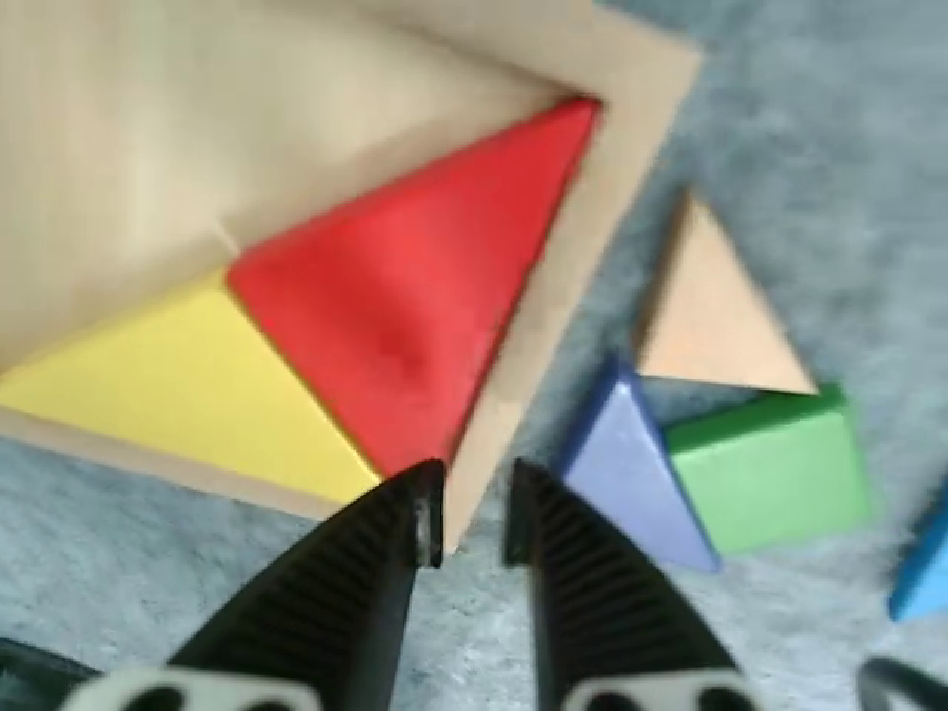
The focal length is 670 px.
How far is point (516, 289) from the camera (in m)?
0.115
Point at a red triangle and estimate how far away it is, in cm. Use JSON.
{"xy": [408, 319], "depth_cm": 12.0}
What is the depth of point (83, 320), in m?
0.137
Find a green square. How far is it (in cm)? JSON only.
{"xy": [770, 467], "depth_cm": 13.5}
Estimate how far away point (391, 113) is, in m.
0.106
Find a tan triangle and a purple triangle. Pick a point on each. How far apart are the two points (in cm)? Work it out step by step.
Tan triangle: at (717, 319), depth ≈ 11.6 cm
Purple triangle: at (630, 474), depth ≈ 14.0 cm
Difference across the image ≈ 3.3 cm
Depth difference = 14.0 - 11.6 = 2.4 cm
Distance = sqrt(difference across the image^2 + depth difference^2) = sqrt(3.3^2 + 2.4^2) = 4.1 cm
